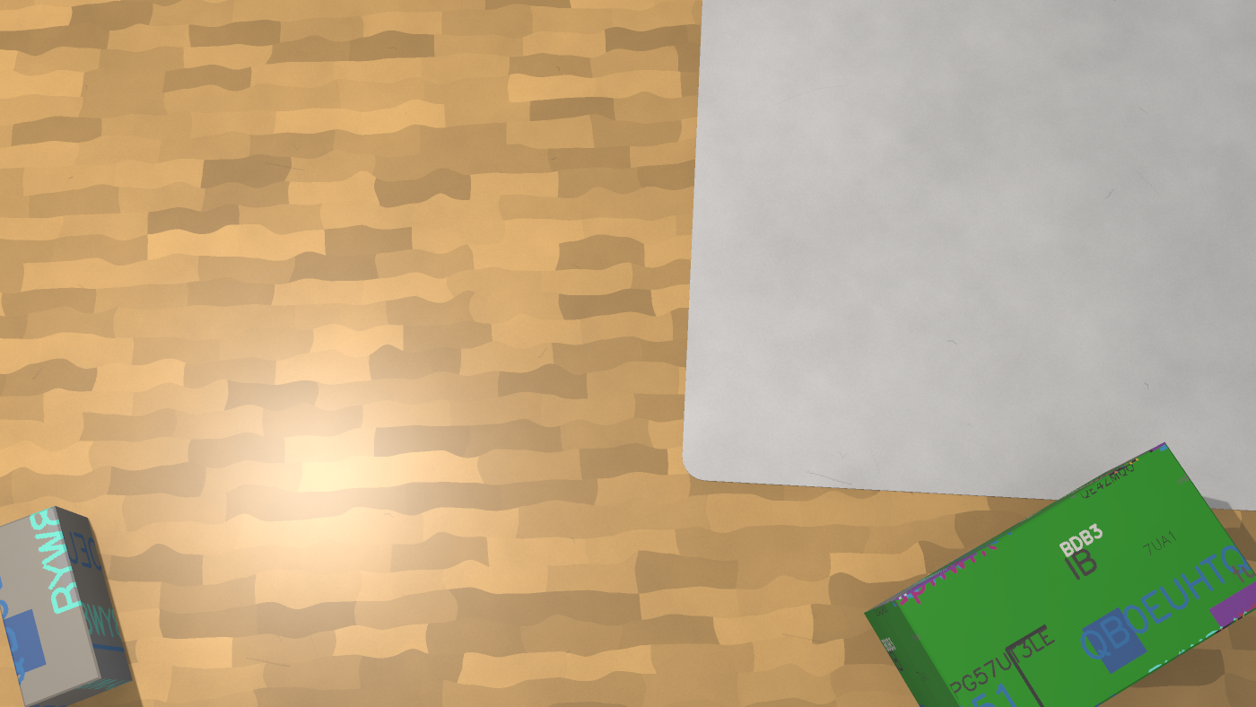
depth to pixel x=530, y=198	0.593 m
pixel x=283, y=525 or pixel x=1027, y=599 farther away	pixel x=283, y=525
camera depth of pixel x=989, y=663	0.469 m
